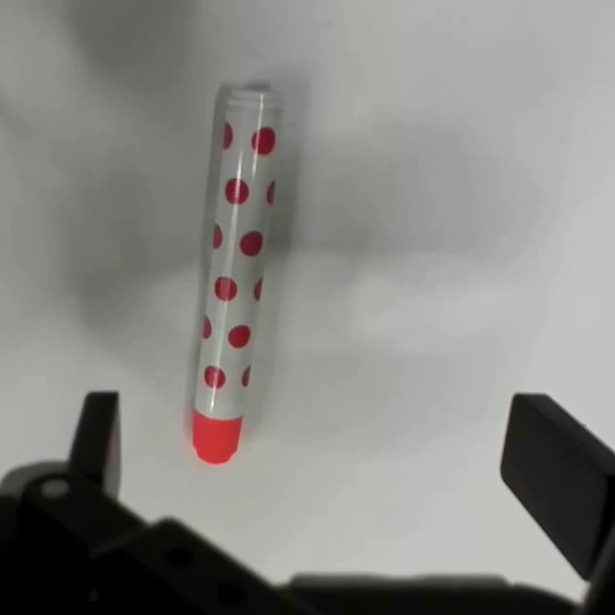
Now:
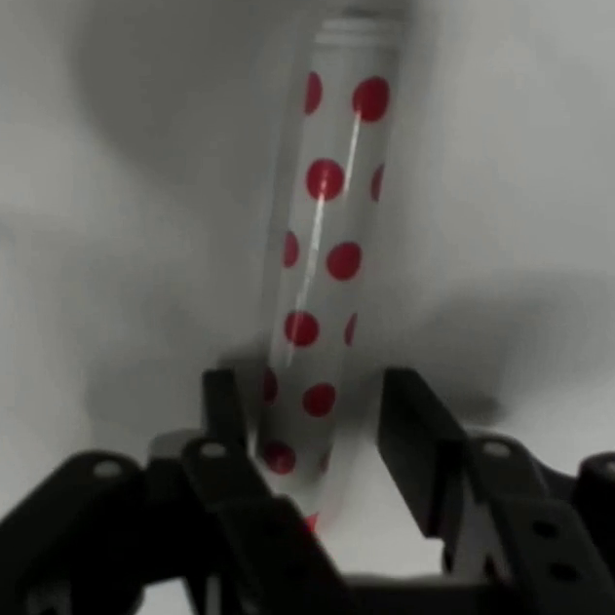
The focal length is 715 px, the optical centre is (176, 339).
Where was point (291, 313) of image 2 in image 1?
[219, 278]
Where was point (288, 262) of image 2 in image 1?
[215, 245]
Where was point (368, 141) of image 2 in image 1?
[263, 167]
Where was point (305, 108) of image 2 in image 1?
[223, 145]
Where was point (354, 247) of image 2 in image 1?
[257, 234]
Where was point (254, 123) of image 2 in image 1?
[191, 155]
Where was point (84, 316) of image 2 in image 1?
[79, 285]
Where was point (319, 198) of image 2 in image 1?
[234, 203]
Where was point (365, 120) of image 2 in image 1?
[261, 154]
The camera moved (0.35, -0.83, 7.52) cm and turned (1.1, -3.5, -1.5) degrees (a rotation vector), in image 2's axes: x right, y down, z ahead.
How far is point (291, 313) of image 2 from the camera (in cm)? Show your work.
Same point in image 1: (219, 278)
Lens distortion: small
Corrected for the turn = (219, 278) rotated by (-1.1, 3.5, 1.5) degrees = (264, 293)
Disparity in x = 264 − 291 = -27 px
Pixels from centre = 264 − 176 = 88 px
Depth = (focal length × move right − pixels from centre × move ahead) ÷ disparity = (715 × 0.35 − 88 × 7.52) ÷ (-27) = (250.25 − 661.76) ÷ (-27) = -411.51 ÷ (-27) = 15.2 cm
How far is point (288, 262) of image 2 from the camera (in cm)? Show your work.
Same point in image 1: (215, 245)
Lens distortion: small
Corrected for the turn = (215, 245) rotated by (-1.1, 3.5, 1.5) degrees = (261, 260)
Disparity in x = 261 − 288 = -27 px
Pixels from centre = 261 − 176 = 85 px
Depth = (focal length × move right − pixels from centre × move ahead) ÷ disparity = (715 × 0.35 − 85 × 7.52) ÷ (-27) = (250.25 − 639.2) ÷ (-27) = -388.95 ÷ (-27) = 14.4 cm
